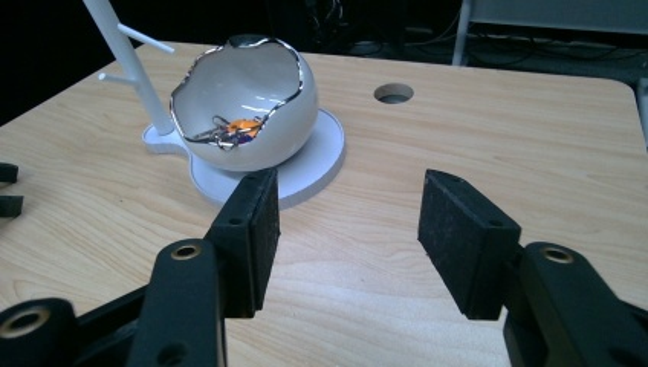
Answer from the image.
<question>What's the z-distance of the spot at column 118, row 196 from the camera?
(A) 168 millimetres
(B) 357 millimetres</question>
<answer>B</answer>
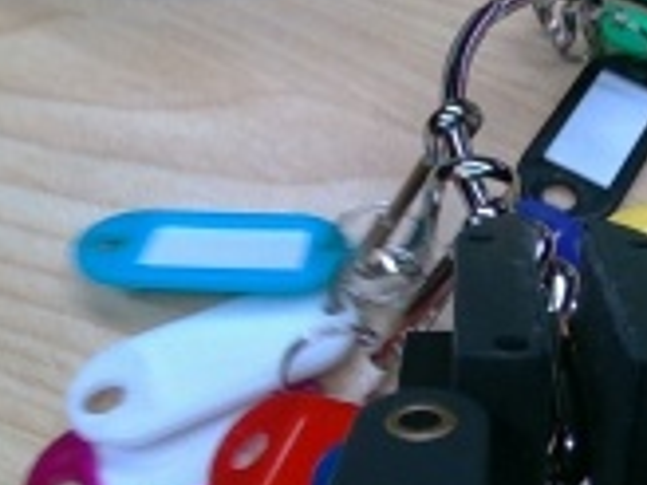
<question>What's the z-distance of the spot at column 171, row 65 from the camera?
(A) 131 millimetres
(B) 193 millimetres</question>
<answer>B</answer>
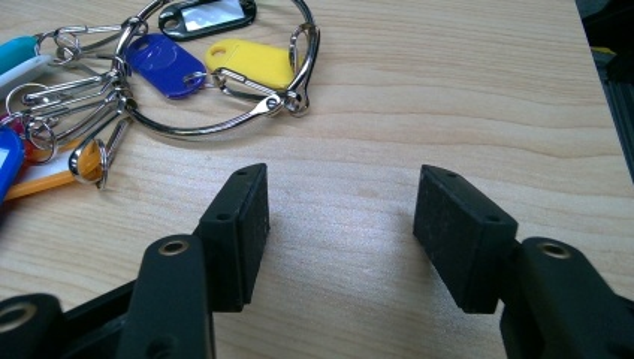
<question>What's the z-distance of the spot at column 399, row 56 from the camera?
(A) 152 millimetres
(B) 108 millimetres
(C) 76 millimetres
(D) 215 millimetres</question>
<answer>A</answer>
